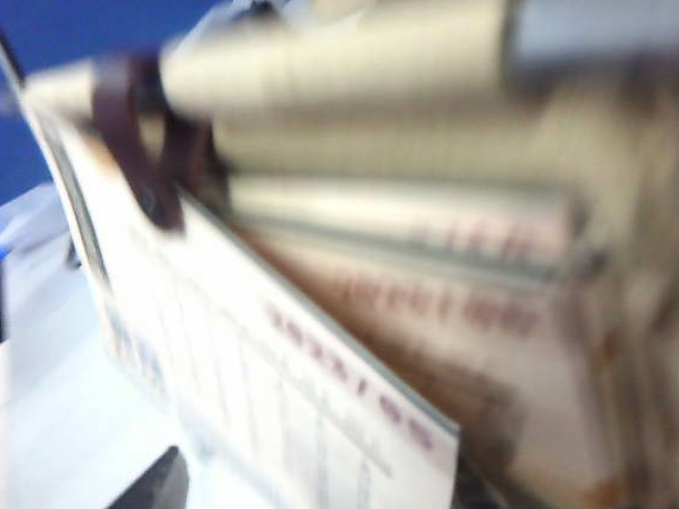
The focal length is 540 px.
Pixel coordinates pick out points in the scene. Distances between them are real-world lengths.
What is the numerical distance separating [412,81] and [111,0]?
1.752ft

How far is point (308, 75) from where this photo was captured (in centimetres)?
7.7

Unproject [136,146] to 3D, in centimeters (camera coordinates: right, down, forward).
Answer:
(-4.2, -2.2, 11.2)

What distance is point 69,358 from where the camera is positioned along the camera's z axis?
1.197 ft

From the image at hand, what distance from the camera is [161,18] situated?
1.744 ft

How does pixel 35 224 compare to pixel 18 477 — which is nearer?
pixel 18 477

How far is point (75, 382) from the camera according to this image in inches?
13.48

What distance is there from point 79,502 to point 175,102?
0.244 m

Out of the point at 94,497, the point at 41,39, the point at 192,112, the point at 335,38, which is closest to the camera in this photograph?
the point at 335,38

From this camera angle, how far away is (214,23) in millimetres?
487

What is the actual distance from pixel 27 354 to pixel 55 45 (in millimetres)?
278

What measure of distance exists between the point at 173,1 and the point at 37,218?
0.243m

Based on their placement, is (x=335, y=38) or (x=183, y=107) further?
(x=183, y=107)

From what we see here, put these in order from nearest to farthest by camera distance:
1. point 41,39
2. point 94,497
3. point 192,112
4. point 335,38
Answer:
point 335,38 → point 192,112 → point 94,497 → point 41,39

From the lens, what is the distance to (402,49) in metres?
0.065

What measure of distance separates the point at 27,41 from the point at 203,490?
1.435 feet

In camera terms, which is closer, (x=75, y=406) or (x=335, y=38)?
(x=335, y=38)

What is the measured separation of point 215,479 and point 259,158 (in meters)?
0.175

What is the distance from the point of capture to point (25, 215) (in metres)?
0.513

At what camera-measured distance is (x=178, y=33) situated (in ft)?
1.788

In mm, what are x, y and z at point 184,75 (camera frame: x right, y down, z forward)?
(-28, -33, 100)

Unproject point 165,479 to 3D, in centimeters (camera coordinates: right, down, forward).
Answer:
(-2.7, 3.5, 8.8)

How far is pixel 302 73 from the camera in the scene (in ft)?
0.256
